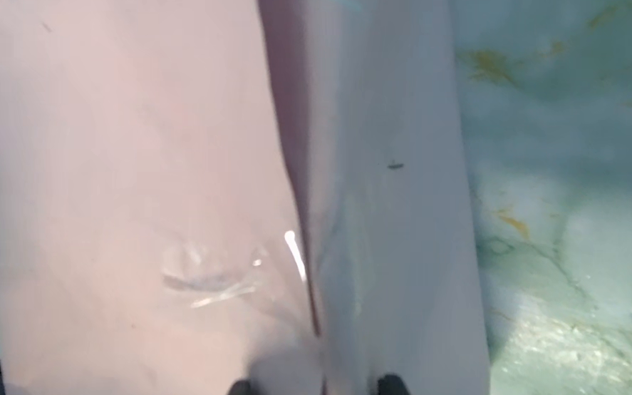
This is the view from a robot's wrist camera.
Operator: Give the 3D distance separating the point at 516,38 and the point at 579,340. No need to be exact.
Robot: ~0.08 m
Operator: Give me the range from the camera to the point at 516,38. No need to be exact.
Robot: ~0.12 m
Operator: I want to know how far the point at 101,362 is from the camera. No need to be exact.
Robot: ~0.12 m
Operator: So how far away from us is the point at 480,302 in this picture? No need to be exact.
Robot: ~0.15 m
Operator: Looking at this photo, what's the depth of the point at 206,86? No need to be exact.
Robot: ~0.08 m
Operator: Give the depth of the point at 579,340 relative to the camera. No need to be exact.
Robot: ~0.14 m
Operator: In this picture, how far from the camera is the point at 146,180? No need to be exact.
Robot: ~0.09 m
